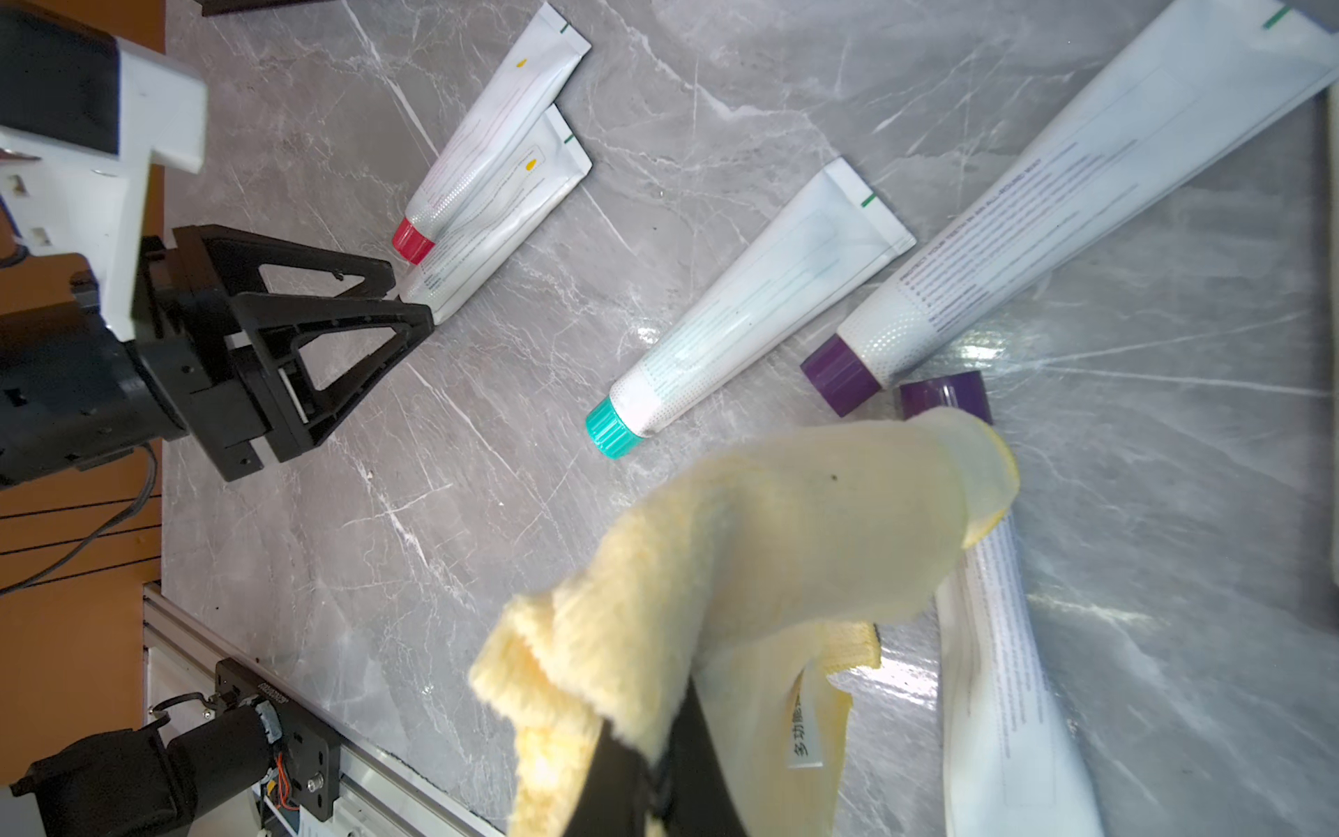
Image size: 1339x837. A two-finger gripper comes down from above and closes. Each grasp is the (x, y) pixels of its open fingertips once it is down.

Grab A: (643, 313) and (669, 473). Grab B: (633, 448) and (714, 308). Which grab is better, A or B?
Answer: A

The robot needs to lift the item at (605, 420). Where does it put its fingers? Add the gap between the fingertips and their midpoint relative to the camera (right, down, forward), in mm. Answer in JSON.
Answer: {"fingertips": [[692, 283], [761, 389]], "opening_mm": 60, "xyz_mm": [33, -34, 224]}

